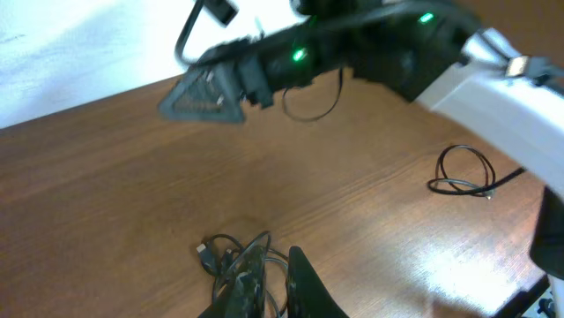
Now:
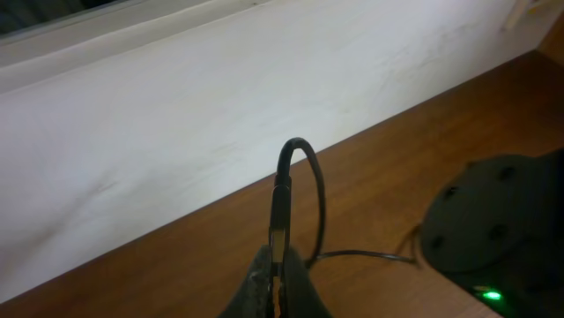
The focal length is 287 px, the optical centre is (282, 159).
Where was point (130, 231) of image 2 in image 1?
[39, 105]
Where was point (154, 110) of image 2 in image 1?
out of view
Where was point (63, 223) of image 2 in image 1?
out of view
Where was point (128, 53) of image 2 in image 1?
out of view
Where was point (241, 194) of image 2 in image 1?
[164, 84]
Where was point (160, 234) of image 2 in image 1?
[75, 113]
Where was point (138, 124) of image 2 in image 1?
out of view
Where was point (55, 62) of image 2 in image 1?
out of view
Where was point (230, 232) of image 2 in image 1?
[152, 116]
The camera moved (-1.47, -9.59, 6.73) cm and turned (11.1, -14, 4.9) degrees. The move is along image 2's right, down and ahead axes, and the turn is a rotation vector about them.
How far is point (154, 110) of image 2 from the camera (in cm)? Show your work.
Same point in image 1: out of view, so can't triangulate
Depth ~ 38.7 cm
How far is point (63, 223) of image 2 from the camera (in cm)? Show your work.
Same point in image 1: out of view, so can't triangulate
Depth ~ 45.4 cm
